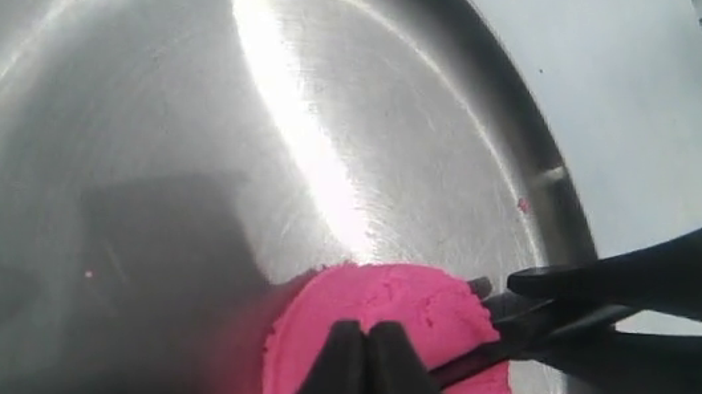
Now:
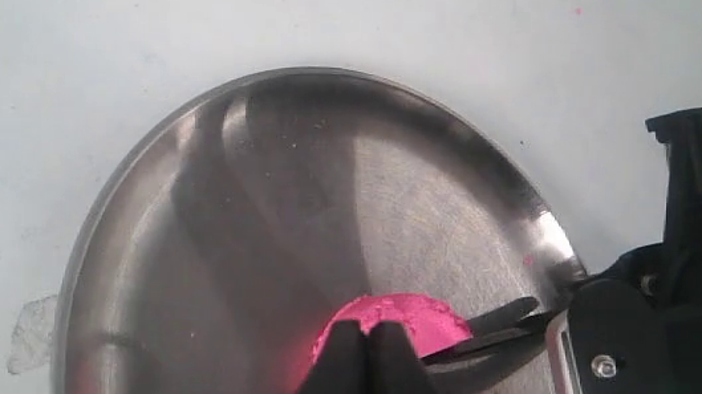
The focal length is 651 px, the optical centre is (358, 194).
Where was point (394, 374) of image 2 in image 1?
on the gripper
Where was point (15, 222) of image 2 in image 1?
out of view
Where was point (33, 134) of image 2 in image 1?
out of view
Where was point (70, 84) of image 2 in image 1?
out of view
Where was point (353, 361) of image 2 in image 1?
on the gripper
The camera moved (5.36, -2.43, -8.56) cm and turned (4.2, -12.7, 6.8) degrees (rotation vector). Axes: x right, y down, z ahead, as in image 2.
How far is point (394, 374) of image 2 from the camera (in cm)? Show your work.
Same point in image 1: it moves with the camera, so can't triangulate
Depth by eye ≈ 9.4 cm
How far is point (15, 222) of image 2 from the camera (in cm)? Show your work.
Same point in image 1: out of view, so can't triangulate
Depth by eye ≈ 22.0 cm
